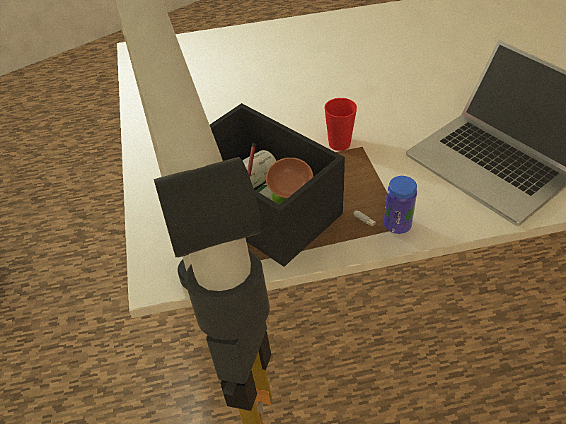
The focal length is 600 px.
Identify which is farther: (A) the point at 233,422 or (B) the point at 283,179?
(A) the point at 233,422

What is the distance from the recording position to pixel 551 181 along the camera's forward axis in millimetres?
1391

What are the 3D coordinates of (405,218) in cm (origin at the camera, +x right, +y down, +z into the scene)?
(25.8, 1.4, 127.7)

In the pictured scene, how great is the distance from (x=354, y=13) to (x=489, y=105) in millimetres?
667

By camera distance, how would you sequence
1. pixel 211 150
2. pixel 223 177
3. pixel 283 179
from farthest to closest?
pixel 283 179 > pixel 211 150 > pixel 223 177

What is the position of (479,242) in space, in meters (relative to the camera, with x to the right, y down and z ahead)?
(0.423, 0.065, 1.302)

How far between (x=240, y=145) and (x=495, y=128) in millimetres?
642

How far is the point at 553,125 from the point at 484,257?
107.6cm

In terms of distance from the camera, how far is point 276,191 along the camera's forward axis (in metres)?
1.258

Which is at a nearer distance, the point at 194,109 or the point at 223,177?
the point at 223,177

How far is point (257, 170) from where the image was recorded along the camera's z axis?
132.0cm

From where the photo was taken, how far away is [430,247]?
128.9 centimetres

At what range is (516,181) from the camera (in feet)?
4.577

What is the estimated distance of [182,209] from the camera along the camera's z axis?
438 millimetres

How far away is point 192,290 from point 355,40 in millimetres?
1524

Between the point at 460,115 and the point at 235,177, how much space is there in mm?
1251

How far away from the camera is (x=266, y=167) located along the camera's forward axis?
1337 mm

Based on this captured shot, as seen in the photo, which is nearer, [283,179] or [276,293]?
[283,179]

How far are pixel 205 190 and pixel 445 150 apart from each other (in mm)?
1143

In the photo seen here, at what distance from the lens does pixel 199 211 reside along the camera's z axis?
1.447 ft

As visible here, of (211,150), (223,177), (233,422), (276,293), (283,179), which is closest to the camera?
(223,177)

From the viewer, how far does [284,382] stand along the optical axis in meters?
2.075

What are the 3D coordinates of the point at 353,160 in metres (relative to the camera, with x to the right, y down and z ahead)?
(0.174, -0.127, 1.490)
